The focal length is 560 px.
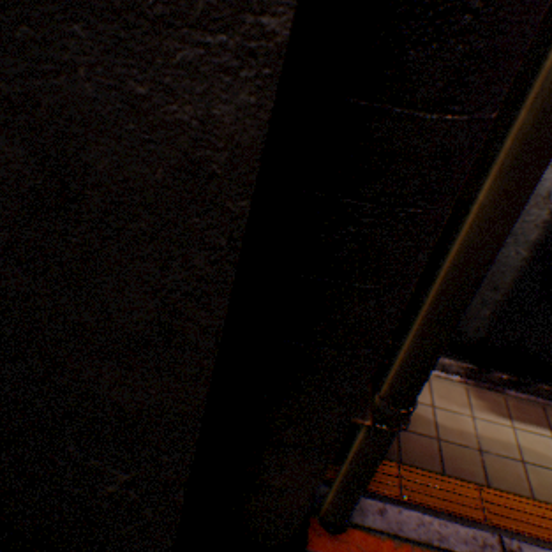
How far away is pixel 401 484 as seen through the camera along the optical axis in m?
4.76

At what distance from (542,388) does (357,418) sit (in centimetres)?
302

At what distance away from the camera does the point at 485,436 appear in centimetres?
535

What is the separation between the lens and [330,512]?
13.9 feet

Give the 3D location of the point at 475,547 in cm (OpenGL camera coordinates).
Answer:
(136, -191, -454)

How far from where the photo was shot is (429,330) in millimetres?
3083

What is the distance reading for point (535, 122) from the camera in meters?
2.35

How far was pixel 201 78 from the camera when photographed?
1.54 m

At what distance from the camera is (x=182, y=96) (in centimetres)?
158

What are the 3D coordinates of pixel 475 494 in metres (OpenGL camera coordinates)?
(1.47, -1.65, -4.85)

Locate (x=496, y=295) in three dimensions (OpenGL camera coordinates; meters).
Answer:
(1.86, -0.12, -5.35)

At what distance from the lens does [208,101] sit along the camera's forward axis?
5.20 feet

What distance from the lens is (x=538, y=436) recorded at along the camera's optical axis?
18.1 feet
